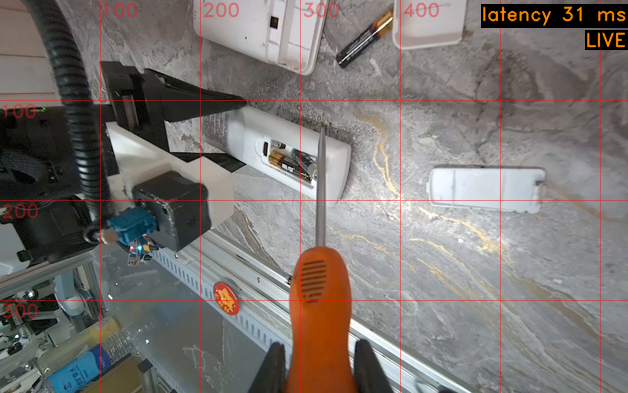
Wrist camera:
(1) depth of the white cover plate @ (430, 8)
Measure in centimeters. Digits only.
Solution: 15.7
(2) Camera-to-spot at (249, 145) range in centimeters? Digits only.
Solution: 24.4
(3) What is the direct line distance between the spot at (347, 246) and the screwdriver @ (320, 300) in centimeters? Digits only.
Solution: 15.8
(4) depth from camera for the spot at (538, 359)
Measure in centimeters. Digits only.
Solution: 17.9
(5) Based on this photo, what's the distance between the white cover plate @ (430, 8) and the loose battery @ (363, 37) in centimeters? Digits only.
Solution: 4.0
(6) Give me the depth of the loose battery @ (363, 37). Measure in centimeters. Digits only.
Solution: 17.5
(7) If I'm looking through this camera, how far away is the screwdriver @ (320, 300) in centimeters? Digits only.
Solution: 8.6
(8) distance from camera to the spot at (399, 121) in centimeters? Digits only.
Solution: 18.7
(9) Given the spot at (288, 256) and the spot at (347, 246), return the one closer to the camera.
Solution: spot at (347, 246)
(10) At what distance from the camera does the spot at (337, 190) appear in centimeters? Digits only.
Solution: 21.3
